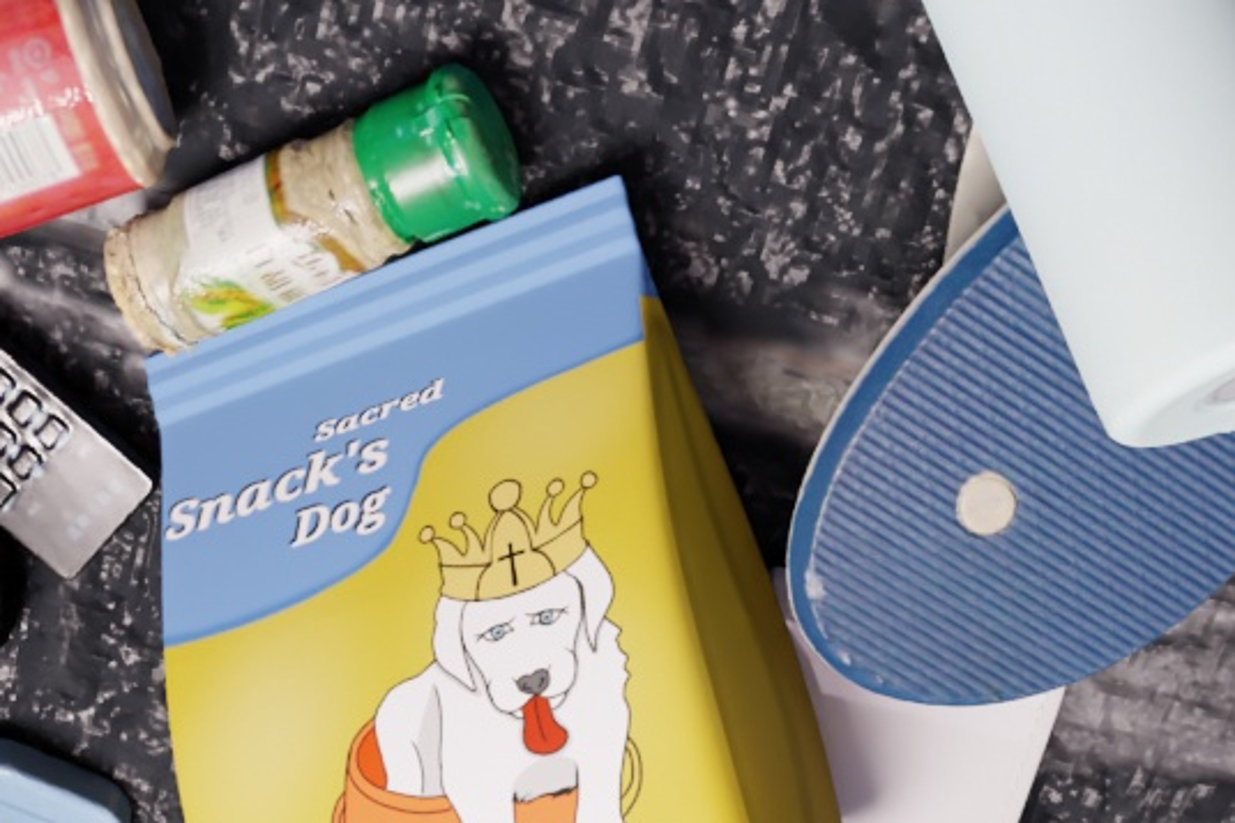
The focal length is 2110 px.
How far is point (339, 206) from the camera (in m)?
0.541
